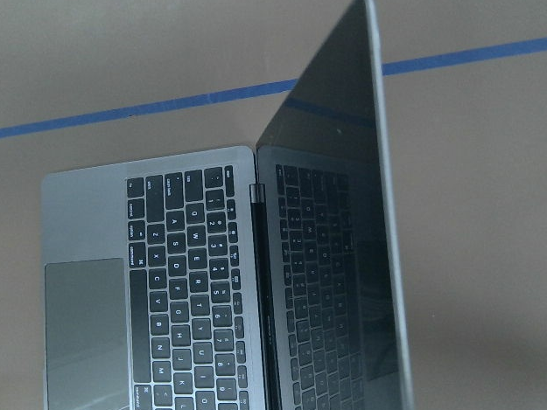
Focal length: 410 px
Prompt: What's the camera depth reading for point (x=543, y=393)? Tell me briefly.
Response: Approximately 0.274 m.

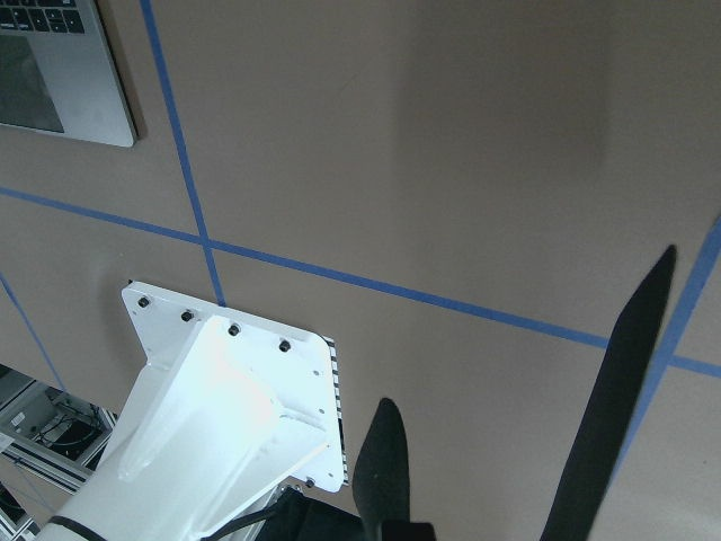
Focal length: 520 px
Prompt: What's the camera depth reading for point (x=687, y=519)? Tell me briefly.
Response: Approximately 0.440 m.

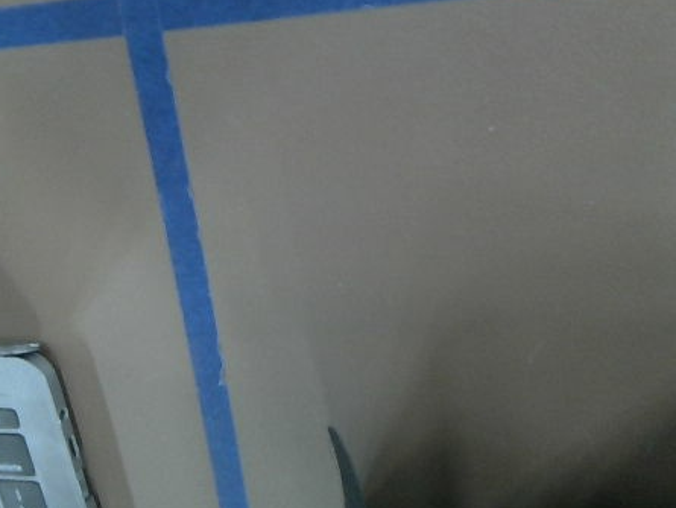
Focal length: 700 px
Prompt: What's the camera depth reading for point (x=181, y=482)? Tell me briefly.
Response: Approximately 0.227 m.

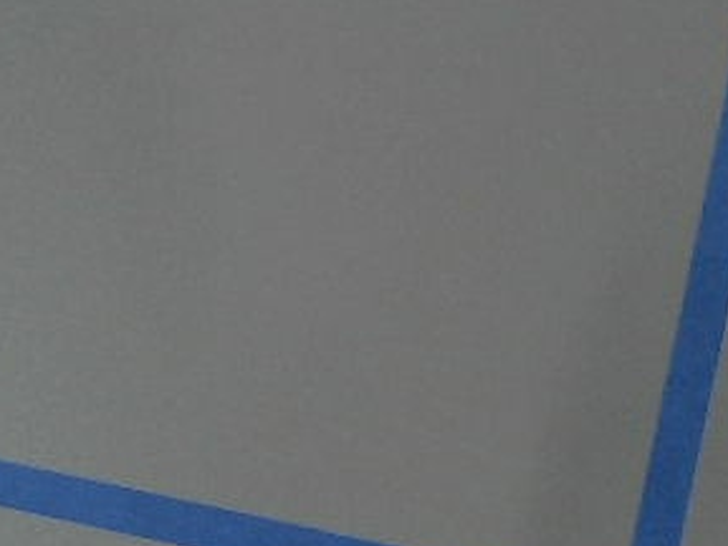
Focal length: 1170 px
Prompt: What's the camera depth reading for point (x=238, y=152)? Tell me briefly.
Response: Approximately 0.263 m.

